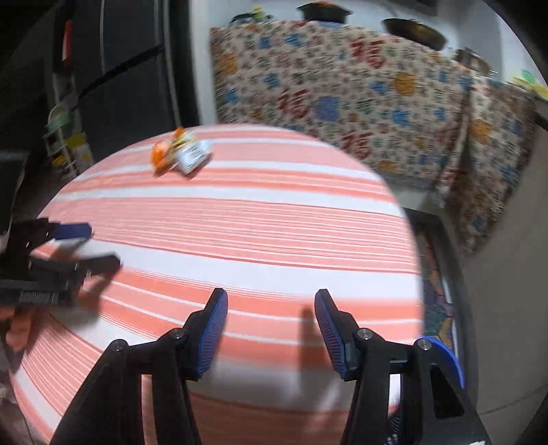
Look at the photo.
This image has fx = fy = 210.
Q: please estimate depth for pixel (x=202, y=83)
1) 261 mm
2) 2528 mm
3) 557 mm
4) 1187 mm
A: 3) 557 mm
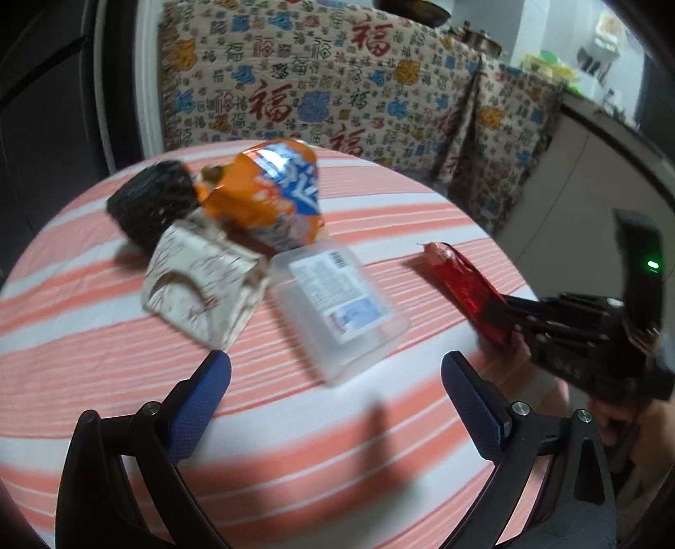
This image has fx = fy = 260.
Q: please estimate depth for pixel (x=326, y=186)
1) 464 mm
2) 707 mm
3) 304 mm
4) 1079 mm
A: 3) 304 mm
